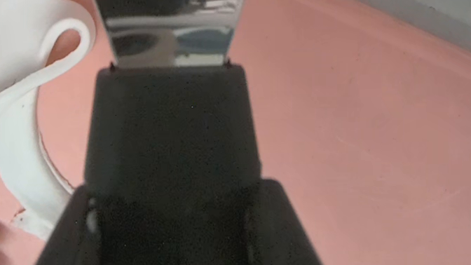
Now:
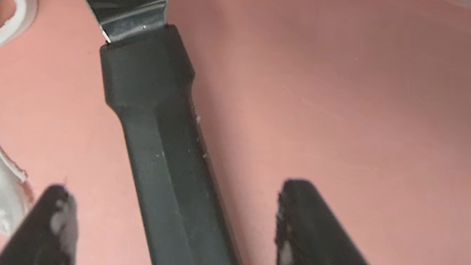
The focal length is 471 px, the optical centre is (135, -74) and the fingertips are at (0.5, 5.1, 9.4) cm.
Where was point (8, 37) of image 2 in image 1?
[70, 67]
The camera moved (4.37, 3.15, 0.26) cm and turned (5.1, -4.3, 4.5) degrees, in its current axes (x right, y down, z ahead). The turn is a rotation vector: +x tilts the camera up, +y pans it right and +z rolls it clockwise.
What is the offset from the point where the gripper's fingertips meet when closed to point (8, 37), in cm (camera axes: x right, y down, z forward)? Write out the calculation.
Same point in image 1: (70, 67)
Lens distortion: small
Corrected for the turn = (70, 67) rotated by (-5.1, 4.3, -4.5) degrees = (117, 116)
Disparity in x = 117 − 8 = 109 px
Pixels from centre = 117 − 135 = -18 px
Depth = (focal length × move right − pixels from centre × move ahead) ÷ disparity = (471 × 4.37 − (-18) × 0.26) ÷ 109 = (2058.27 − (-4.68)) ÷ 109 = 2062.95 ÷ 109 = 18.9 cm
Right of the camera ≈ -5.1 cm
Down from the camera ≈ 4.2 cm
Offset = (right, down, depth) − fingertips = (-5.1, 4.2, 18.9) − (0.5, 5.1, 9.4) = (-5.6, -0.9, 9.5) cm
Between the fingers? no
